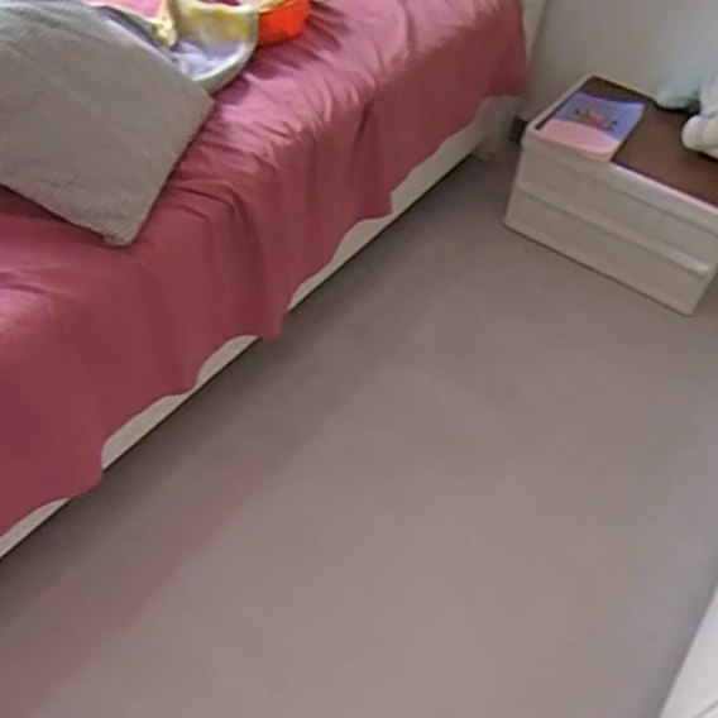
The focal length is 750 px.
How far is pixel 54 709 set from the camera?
47.69 inches

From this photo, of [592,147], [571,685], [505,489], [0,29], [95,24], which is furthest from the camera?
[592,147]

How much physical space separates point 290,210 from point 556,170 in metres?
0.65

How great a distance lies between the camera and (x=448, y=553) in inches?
53.58

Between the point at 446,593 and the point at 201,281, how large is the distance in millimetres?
691

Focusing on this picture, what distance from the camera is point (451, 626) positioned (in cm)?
130.6

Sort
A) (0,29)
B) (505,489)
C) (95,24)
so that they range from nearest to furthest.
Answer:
(0,29) → (95,24) → (505,489)

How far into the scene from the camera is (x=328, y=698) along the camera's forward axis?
1290mm

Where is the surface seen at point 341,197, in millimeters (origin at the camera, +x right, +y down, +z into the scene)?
(-30, -288, 1341)

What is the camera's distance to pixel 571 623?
4.169 ft

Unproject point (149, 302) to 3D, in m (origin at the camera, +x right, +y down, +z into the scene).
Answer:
(-0.307, -0.083, 1.103)

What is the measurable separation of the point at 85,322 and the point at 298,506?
58.0 cm

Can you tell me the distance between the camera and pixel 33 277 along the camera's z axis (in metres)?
1.02

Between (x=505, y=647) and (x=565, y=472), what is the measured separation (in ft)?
1.09

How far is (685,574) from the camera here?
4.156 ft

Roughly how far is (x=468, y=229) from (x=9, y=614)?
1.22m

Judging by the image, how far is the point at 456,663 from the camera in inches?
50.57

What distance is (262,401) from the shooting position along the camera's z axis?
4.864 feet

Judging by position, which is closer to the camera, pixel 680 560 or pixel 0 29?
pixel 0 29

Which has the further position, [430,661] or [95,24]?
[430,661]

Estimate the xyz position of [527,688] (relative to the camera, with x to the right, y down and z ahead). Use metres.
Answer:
(0.285, 0.556, 1.269)

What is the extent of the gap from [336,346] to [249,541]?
1.482 ft

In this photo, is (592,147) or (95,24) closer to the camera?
(95,24)
